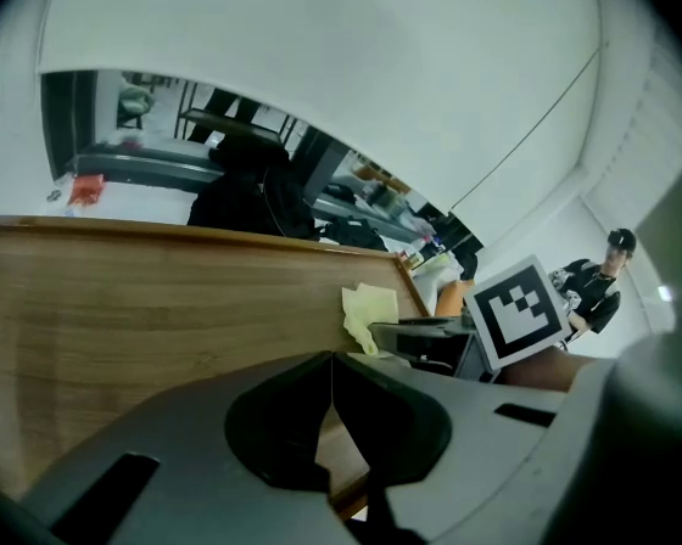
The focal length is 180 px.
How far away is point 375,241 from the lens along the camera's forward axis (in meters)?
0.890

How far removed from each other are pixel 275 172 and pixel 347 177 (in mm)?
906

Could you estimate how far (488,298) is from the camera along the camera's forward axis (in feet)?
0.384

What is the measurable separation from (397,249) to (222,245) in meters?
1.124

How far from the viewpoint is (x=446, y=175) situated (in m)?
0.733

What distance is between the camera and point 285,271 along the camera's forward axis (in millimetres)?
206

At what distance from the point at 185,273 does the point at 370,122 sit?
57.9cm

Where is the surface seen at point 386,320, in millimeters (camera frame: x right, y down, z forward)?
(57, 60, 223)

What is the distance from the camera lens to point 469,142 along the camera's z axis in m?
0.597

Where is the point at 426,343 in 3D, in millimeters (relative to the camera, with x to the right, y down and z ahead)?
(80, 66, 158)

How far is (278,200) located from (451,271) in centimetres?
107.1

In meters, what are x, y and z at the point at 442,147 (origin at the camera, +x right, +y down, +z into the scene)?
(0.406, -0.484, 0.589)

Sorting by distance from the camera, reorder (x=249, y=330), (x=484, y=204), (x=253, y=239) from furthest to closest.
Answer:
1. (x=484, y=204)
2. (x=253, y=239)
3. (x=249, y=330)

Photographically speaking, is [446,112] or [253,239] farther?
[446,112]

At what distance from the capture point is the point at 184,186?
0.452 metres

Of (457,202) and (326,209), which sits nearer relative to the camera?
(326,209)

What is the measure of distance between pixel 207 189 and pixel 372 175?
1.294 m

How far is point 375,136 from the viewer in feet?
1.586

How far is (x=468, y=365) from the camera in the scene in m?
0.125

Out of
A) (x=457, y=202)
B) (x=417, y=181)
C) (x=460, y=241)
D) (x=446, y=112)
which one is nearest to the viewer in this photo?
(x=446, y=112)

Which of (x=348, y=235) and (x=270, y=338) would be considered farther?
(x=348, y=235)

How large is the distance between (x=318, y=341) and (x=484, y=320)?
152 millimetres

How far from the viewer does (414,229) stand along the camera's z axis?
1564 mm
